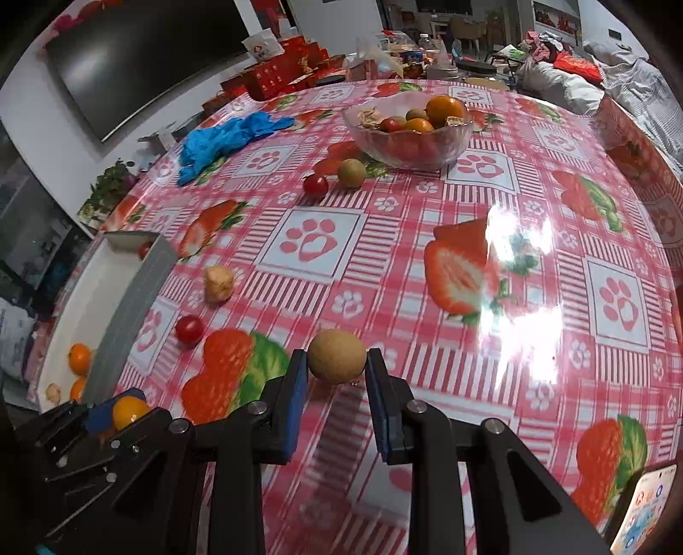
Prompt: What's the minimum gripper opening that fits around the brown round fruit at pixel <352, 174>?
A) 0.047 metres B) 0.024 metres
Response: B) 0.024 metres

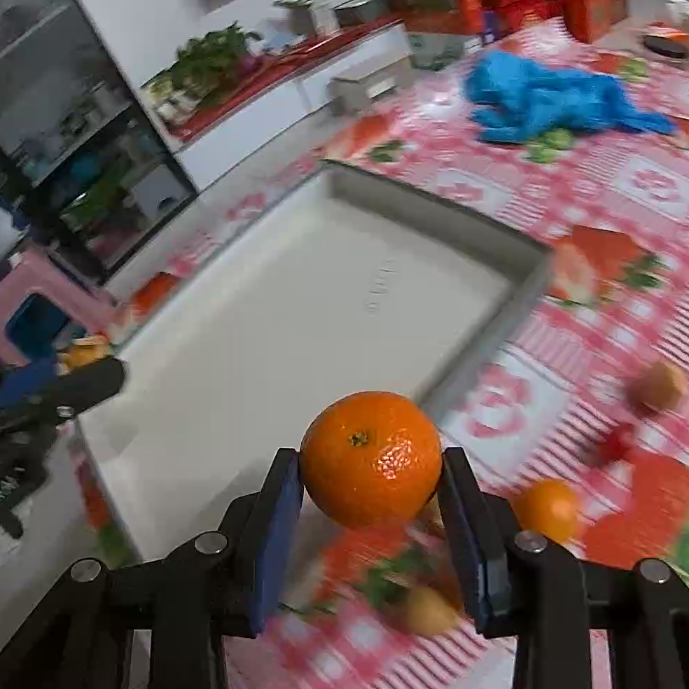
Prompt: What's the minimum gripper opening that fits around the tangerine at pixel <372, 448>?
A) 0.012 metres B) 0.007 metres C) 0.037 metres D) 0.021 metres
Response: C) 0.037 metres

